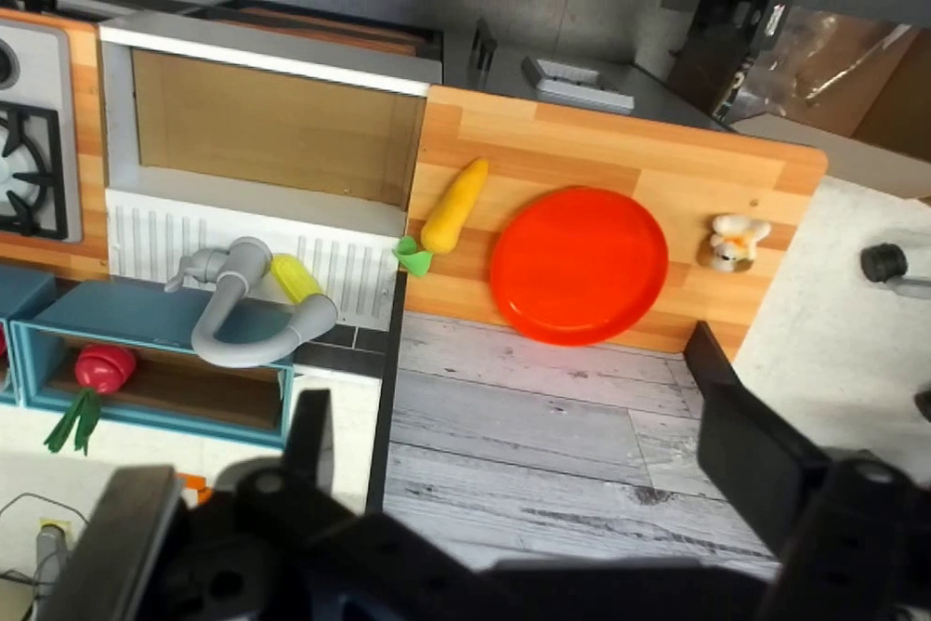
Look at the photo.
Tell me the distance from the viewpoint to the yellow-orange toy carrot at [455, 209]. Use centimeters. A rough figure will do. about 66 cm
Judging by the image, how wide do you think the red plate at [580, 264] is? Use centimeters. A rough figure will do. about 18 cm
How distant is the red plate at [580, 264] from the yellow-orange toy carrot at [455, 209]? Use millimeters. about 152 mm
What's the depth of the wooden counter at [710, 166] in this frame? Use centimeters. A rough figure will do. about 67 cm
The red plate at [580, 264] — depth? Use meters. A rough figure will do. about 0.72 m
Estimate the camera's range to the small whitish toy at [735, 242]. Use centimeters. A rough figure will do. about 69 cm
